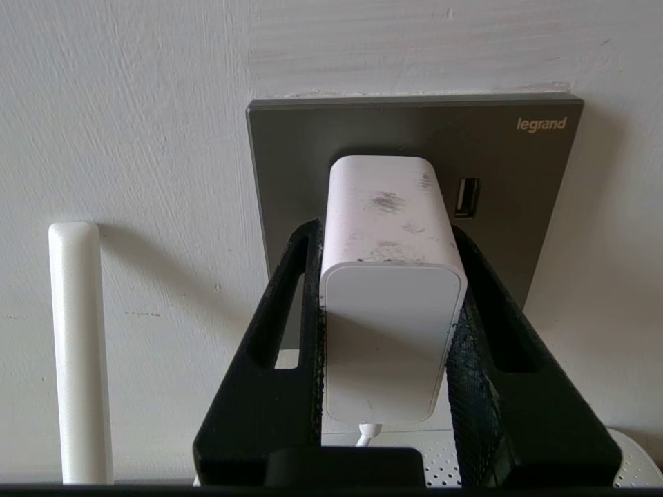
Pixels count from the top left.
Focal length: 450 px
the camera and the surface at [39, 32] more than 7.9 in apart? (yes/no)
No
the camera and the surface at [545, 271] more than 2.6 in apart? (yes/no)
Yes
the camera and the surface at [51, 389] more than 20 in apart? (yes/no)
No
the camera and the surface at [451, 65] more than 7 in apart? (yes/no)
No
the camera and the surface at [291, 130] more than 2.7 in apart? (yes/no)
Yes
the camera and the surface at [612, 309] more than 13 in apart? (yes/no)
No
